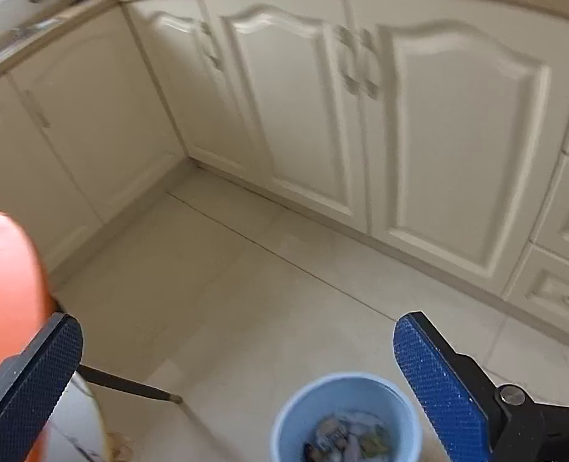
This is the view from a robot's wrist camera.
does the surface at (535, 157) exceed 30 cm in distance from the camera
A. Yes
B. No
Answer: A
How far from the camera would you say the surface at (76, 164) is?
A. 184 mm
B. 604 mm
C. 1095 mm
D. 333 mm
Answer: C
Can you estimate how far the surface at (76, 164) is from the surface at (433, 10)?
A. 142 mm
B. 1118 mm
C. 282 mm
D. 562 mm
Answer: B
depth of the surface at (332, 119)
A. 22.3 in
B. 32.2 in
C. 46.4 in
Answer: B
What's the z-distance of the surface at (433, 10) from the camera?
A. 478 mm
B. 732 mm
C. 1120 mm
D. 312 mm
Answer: A
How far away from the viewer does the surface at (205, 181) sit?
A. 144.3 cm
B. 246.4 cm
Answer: A
